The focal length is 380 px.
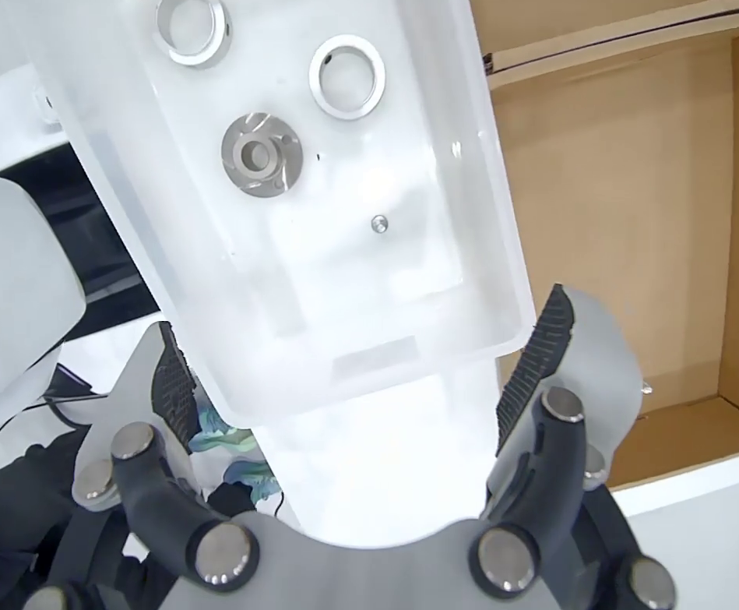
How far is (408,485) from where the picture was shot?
38.3 centimetres

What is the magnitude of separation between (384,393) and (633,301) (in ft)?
0.754

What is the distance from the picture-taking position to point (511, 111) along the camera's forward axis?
0.837 ft

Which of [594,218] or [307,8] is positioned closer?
[307,8]

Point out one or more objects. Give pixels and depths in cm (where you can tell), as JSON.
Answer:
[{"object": "small screw", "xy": [377, 222], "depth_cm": 28.3}, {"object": "hub", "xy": [262, 156], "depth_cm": 25.1}, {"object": "bin", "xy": [480, 213]}]

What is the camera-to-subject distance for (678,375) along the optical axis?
0.334 meters

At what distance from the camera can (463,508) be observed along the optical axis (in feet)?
1.297

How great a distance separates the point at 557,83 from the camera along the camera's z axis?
0.814ft

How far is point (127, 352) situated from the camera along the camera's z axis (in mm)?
698

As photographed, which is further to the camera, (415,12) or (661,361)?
(661,361)

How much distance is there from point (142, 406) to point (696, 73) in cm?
37.5

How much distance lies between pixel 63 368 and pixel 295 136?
0.739 meters

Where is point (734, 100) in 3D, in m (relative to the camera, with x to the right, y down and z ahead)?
(0.265, -0.149, 0.248)

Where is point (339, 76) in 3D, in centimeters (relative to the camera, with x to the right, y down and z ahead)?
(-2.2, -15.2, 24.6)

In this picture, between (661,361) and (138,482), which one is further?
(661,361)

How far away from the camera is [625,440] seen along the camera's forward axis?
329 millimetres

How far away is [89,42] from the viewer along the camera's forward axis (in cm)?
20.4

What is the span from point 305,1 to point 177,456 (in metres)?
0.272
